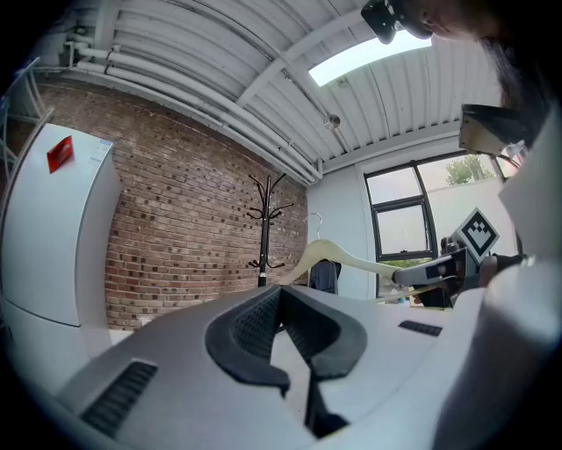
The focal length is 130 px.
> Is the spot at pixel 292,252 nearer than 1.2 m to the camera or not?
No.
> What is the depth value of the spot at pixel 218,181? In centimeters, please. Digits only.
132.6
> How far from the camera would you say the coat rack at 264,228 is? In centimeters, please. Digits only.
89.0
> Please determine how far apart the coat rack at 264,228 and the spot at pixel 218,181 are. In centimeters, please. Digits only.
87.3
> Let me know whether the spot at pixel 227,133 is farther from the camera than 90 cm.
Yes.
